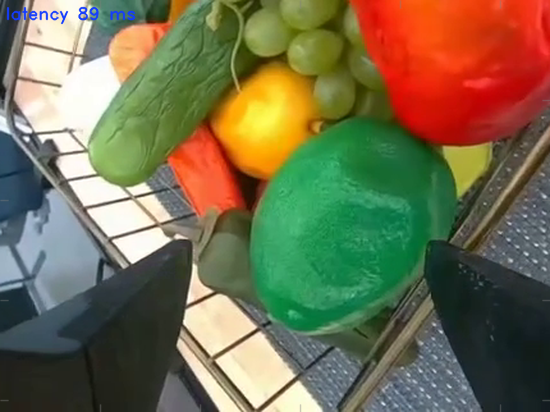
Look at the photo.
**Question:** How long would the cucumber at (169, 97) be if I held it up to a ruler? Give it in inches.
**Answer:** 3.3

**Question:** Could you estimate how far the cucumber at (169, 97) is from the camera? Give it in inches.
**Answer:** 6.6

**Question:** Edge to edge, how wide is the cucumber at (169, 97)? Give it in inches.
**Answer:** 1.3

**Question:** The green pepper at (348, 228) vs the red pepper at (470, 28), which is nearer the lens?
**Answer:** red pepper

